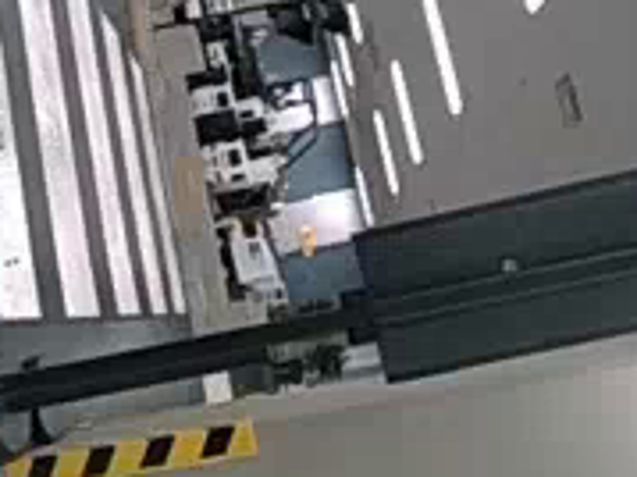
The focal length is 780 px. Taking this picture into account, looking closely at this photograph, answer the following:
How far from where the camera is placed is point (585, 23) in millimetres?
4180

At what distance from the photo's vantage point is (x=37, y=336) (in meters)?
2.908

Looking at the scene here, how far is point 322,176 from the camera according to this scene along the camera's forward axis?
9.493 m

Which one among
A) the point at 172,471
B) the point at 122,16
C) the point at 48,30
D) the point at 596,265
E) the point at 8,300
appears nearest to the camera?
the point at 596,265

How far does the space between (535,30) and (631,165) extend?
1.199m

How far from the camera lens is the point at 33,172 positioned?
3.193 m

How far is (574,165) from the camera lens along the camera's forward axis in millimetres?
4775

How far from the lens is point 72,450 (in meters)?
2.396

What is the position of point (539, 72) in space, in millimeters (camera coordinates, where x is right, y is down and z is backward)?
(1336, -1031, -4959)

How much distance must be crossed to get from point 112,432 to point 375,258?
132.2 centimetres

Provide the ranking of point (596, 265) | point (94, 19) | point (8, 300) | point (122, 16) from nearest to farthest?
point (596, 265)
point (8, 300)
point (94, 19)
point (122, 16)

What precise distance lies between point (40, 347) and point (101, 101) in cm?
225.4

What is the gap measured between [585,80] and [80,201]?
9.082 ft

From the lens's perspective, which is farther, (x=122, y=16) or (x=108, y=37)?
(x=122, y=16)

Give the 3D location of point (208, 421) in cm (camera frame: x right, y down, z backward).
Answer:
(-36.8, 59.7, -254.6)

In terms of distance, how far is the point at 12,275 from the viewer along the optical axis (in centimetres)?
274.4

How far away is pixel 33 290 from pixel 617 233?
2135 millimetres

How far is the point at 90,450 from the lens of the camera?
7.848 ft

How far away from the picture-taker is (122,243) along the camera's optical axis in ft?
15.187

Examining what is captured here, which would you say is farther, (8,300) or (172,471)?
(8,300)

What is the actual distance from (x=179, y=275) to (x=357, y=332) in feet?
17.262

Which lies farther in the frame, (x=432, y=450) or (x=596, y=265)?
(x=432, y=450)

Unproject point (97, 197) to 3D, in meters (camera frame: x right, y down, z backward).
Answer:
(-1.245, -0.228, -4.219)
